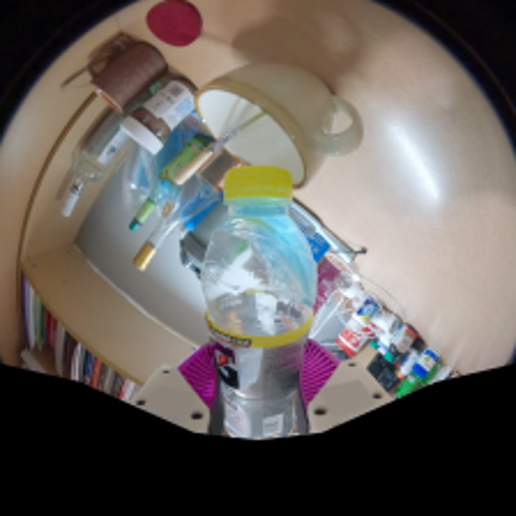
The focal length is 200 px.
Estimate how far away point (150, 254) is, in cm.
32.5
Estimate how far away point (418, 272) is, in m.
0.216
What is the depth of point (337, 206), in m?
0.267
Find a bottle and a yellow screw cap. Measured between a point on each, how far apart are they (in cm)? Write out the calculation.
Bottle: at (259, 277), depth: about 8.9 cm
Yellow screw cap: at (254, 180), depth: about 9.4 cm
Gap in the image plane: about 4.6 cm
Depth gap = 9.4 - 8.9 = 0.5 cm
Distance = sqrt(gap in the image plane^2 + depth gap^2) = sqrt(4.6^2 + 0.5^2) = 4.6 cm
